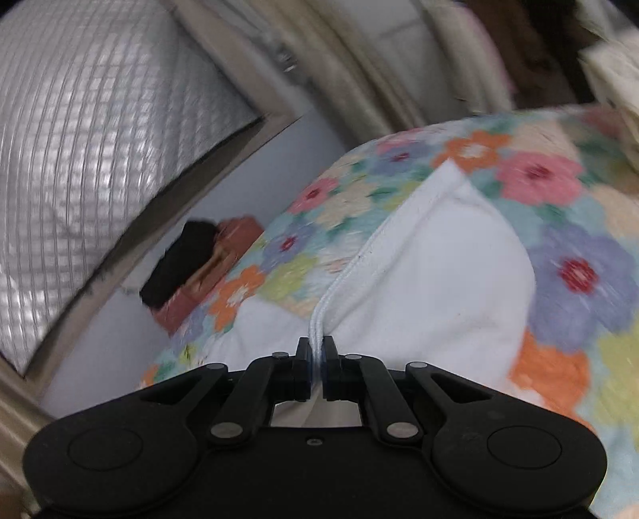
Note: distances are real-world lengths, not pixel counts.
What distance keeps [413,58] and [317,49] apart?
463 mm

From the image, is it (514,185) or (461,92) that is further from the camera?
(461,92)

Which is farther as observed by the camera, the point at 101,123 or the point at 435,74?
the point at 435,74

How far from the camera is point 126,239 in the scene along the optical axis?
36.01 inches

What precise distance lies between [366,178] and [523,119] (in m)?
0.396

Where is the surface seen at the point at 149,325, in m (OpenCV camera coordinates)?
(-0.630, 0.186, 1.001)

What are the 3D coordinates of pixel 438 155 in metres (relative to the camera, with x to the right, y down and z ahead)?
(0.260, -0.253, 0.548)

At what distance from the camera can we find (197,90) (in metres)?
0.931

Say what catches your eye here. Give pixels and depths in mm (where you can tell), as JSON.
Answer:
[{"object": "white garment", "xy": [439, 272]}, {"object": "quilted silver panel", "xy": [80, 140], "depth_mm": 721}]

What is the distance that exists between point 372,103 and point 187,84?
748 millimetres

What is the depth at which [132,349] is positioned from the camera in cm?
96.7

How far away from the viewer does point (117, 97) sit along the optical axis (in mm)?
756

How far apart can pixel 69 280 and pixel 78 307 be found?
10.7 centimetres

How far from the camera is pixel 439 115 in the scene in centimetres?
118.3

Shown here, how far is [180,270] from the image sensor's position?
2.555 ft

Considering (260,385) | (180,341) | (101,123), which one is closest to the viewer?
(260,385)

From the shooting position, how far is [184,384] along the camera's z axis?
79 millimetres

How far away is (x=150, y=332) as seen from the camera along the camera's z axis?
100.7 cm
